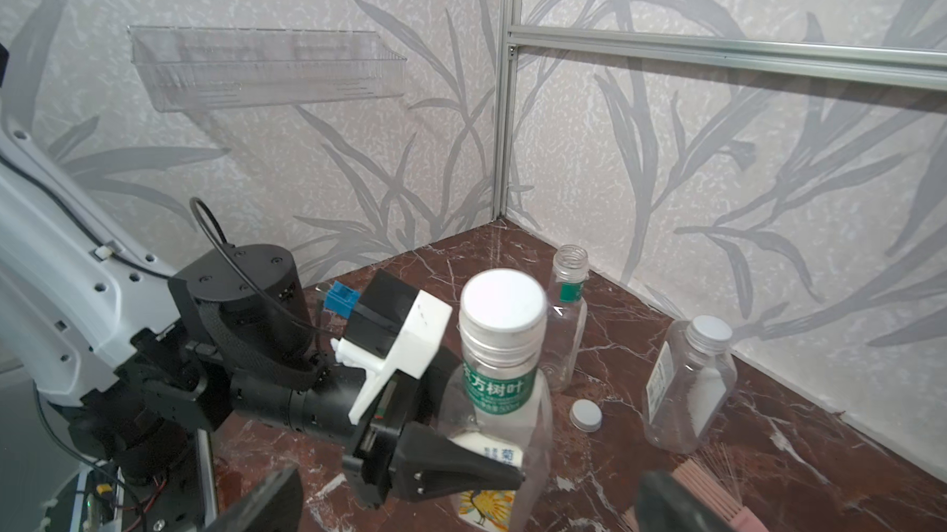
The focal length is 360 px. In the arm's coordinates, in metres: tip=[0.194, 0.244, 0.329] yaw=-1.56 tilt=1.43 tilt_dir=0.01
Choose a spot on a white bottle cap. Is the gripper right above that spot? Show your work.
White bottle cap: pixel (584, 413)
Going straight down, the gripper lands: below the image
Offset right in the image ≈ 0.152 m
Offset up in the image ≈ 0.253 m
Image right, in the arm's axes = (cos(yaw), sin(yaw)) = (cos(-1.56), sin(-1.56)) = (0.011, -1.000)
Image up, in the arm's axes = (-sin(yaw), cos(yaw)) = (1.000, 0.011)
Move = offset right × image right + offset up × image up = 0.152 × (0.011, -1.000) + 0.253 × (1.000, 0.011) = (0.255, -0.149) m
Goal = tip + move = (0.194, 0.244) + (0.255, -0.149) = (0.449, 0.095) m
Length of the move = √(0.255² + (-0.149)²) = 0.295 m
Lined up (within 0.02 m)? 0.295 ≥ 0.02, so no
